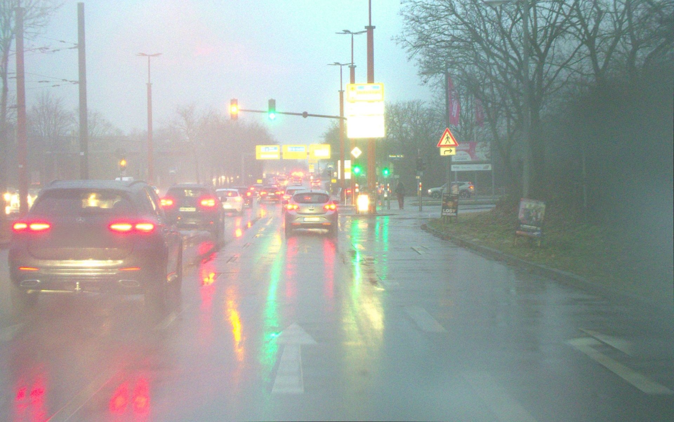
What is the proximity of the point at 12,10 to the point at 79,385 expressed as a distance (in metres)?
22.1

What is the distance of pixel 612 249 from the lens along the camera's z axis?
1040 inches

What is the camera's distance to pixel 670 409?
860 cm

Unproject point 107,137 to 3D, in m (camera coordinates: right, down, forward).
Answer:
(-2.59, -0.78, 13.68)

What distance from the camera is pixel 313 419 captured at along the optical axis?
64.5 meters

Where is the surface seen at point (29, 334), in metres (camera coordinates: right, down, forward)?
(-3.41, 1.41, 13.45)

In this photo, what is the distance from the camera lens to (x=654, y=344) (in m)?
12.3

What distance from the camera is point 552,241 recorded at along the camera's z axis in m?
30.9

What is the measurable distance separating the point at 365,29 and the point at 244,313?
52.1 m

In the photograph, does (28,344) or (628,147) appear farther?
(628,147)

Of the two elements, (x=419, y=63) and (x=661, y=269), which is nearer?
(x=661, y=269)

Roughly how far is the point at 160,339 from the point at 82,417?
1242 millimetres

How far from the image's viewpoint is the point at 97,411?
13.6m

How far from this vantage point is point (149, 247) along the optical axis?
44.9 feet

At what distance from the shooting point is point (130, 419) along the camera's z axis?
1353 centimetres

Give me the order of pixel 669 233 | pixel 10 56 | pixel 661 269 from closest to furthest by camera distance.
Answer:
1. pixel 661 269
2. pixel 669 233
3. pixel 10 56

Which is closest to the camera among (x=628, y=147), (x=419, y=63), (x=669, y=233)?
(x=669, y=233)

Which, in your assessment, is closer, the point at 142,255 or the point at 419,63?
the point at 142,255

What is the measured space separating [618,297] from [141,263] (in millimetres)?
7398

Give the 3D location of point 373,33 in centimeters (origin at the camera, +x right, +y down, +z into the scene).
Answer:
(208, -925, 6477)

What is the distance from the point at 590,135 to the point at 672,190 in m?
3.17

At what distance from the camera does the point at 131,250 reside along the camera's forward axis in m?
13.7

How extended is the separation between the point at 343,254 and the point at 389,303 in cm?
364
